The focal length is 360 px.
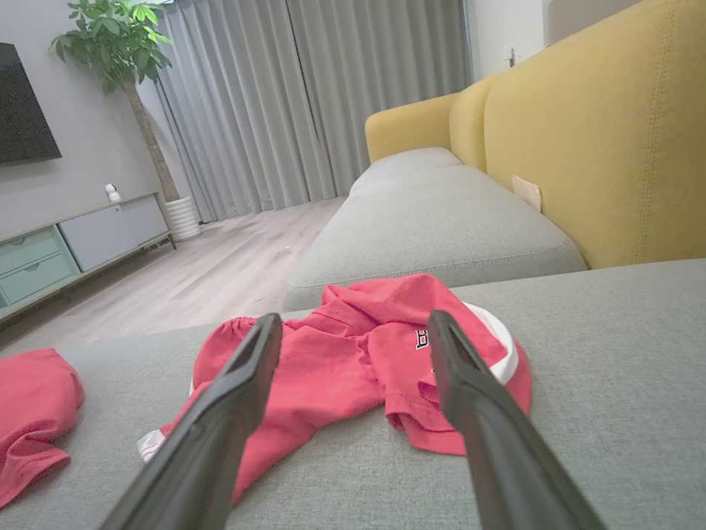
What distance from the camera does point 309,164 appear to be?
3.802m

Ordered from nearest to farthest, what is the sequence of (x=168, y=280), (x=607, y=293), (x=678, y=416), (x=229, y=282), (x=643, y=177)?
(x=678, y=416) → (x=607, y=293) → (x=643, y=177) → (x=229, y=282) → (x=168, y=280)

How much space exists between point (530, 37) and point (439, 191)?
120.5 centimetres

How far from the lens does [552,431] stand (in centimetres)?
21.2

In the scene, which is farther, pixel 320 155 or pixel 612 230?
pixel 320 155

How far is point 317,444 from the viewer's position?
0.238m

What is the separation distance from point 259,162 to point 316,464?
12.922ft

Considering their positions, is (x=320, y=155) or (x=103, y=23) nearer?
(x=103, y=23)

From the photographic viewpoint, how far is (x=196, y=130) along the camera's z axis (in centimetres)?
383.8

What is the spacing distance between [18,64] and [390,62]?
2768 mm

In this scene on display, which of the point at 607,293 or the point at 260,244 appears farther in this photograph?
the point at 260,244

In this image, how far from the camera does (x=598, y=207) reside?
0.585 meters

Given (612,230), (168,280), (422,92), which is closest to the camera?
(612,230)

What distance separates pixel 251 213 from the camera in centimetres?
405.9

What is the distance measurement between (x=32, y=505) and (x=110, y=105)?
373.9cm

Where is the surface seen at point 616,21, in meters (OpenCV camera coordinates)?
(0.406, -0.375, 0.571)

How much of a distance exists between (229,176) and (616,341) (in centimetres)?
410.7

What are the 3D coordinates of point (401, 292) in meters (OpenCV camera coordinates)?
(0.043, 0.025, 0.323)

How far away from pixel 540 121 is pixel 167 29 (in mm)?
3985

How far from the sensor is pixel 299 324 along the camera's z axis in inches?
12.82

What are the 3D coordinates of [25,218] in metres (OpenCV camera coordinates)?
(-2.094, -0.297, 2.269)

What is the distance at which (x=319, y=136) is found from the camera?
3.704 m

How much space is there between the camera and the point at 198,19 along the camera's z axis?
3.488 metres
